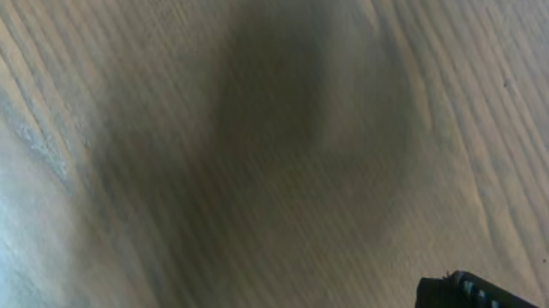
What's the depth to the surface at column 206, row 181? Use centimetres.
Approx. 23 cm.
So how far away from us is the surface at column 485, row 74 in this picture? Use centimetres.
Approx. 31 cm.
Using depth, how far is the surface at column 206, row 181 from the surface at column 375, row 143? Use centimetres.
Approx. 10 cm.
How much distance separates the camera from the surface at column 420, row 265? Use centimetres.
Approx. 29 cm.
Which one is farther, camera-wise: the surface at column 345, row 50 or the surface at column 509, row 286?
The surface at column 509, row 286.
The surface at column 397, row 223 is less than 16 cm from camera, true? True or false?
False.
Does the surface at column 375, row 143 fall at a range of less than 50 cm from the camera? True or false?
True.
